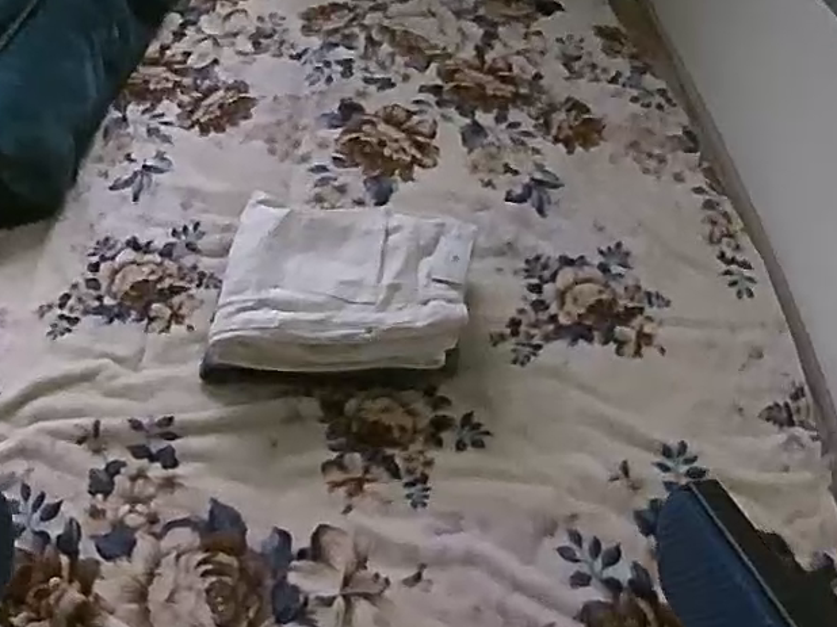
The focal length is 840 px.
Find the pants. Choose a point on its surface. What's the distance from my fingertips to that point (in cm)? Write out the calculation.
Where the fingertips would meet: at (346, 479), depth ≈ 12.9 cm
Pants: at (346, 290), depth ≈ 89.5 cm
Ahead = object depth - fingertip depth = 89.5 - 12.9 = 76.6 cm
Right of the fingertips ≈ 0.6 cm
Down from the fingertips ≈ 0.7 cm
Straight-line distance = √(ahead² + right² + down²) = √(76.6² + 0.6² + 0.7²) = 76.6 cm
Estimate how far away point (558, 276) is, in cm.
102.9
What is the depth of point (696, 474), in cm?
80.6
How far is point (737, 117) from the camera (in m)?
1.219
